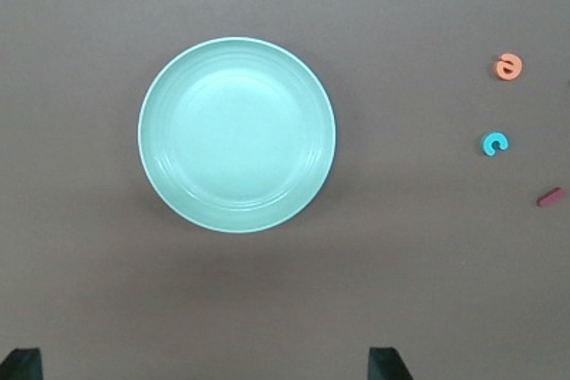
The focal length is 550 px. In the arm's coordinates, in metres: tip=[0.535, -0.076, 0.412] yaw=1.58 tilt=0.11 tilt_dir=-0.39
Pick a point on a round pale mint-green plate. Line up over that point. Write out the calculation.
Round pale mint-green plate: at (235, 117)
Going straight down, the gripper lands at: (249, 135)
Gap right in the picture ~ -0.014 m
Gap up in the picture ~ 0.019 m
Picture right, in the arm's axes = (cos(yaw), sin(yaw)) = (cos(1.58), sin(1.58)) = (-0.009, 1.000)
Picture up, in the arm's axes = (-sin(yaw), cos(yaw)) = (-1.000, -0.009)
Move = gap right * picture right + gap up * picture up = -0.014 * (-0.009, 1.000) + 0.019 * (-1.000, -0.009) = (-0.019, -0.014) m
Goal = tip + move = (0.535, -0.076) + (-0.019, -0.014) = (0.516, -0.090) m
Distance to move = sqrt((-0.019)**2 + (-0.014)**2) = 0.024 m
Already lined up (within 0.02 m)? 0.024 >= 0.02, so no
